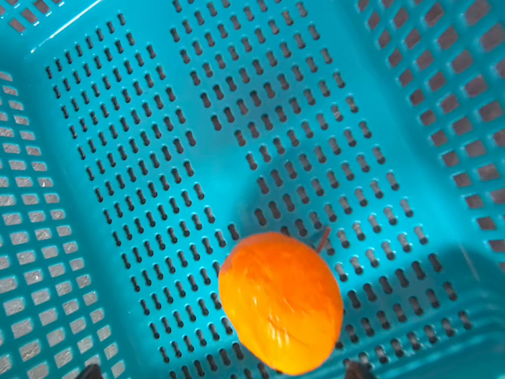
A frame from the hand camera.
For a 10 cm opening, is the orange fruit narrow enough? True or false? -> true
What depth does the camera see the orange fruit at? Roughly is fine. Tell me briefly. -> The camera is 12 cm from the orange fruit.
